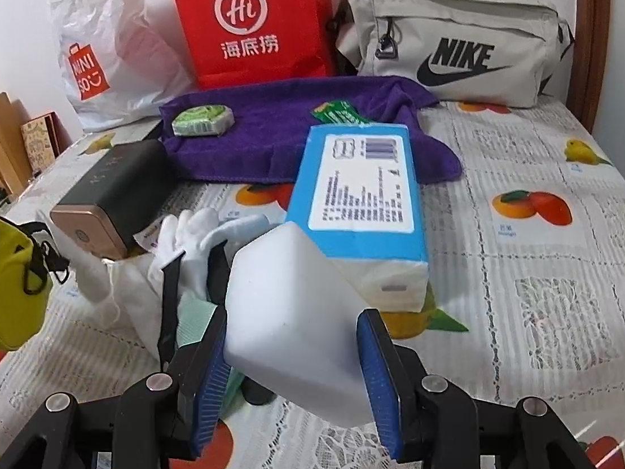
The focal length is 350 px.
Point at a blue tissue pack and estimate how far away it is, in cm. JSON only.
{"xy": [362, 194], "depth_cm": 22.4}
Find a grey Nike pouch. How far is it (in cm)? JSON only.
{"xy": [453, 48], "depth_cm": 39.9}
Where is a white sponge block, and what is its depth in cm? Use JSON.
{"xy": [295, 313], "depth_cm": 9.3}
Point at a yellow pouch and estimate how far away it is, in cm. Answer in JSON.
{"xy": [3, 285], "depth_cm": 13.8}
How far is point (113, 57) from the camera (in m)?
0.445
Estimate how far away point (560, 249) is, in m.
0.229
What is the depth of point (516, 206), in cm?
27.5
